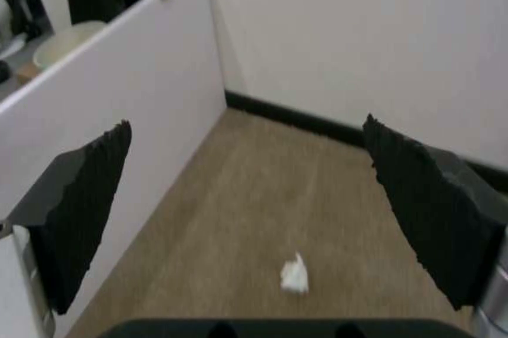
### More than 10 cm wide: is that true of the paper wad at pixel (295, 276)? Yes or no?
No.

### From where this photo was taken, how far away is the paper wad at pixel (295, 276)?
Roughly 61.5 cm.

